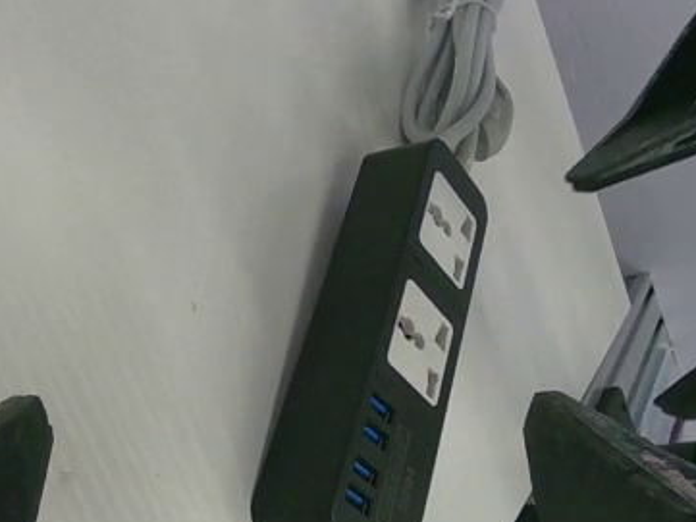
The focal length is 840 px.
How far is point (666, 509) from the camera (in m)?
0.093
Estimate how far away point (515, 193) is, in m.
0.505
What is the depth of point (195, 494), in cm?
24.2
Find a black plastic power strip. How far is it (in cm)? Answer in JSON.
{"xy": [336, 505], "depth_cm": 24.3}
